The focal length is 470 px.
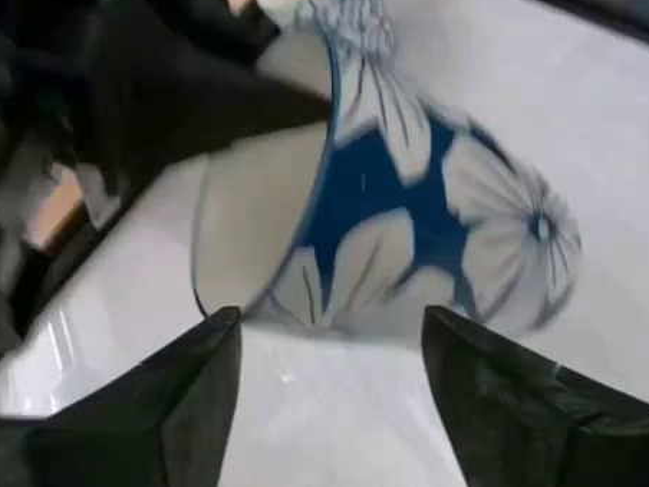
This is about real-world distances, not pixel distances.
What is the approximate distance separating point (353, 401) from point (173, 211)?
0.298m

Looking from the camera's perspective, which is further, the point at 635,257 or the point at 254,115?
the point at 635,257

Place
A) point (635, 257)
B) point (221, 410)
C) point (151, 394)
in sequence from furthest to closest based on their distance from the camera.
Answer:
point (635, 257), point (221, 410), point (151, 394)

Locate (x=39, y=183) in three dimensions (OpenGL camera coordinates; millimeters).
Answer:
(-78, 17, -122)

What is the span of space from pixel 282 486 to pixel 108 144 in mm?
293

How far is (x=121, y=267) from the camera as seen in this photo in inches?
20.54

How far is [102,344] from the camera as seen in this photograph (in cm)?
49.2

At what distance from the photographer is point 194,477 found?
7.1 cm

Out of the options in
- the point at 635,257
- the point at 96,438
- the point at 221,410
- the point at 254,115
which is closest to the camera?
the point at 96,438

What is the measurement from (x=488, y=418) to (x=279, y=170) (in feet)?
0.338

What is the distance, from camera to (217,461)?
0.274 feet

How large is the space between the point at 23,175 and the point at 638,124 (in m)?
0.333

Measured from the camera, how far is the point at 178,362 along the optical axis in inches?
2.94

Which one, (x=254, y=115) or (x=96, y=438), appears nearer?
(x=96, y=438)

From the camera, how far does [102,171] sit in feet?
0.435

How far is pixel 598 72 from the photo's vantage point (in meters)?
0.323

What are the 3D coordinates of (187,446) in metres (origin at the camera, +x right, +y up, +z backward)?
(-0.020, -0.030, -0.067)

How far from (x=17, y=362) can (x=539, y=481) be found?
666 millimetres

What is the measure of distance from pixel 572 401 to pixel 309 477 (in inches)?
11.92

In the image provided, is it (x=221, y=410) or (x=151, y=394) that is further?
(x=221, y=410)

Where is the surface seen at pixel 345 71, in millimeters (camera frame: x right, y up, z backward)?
(5, 39, -107)

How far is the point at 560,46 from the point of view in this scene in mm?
343

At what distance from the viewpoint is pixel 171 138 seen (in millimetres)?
139
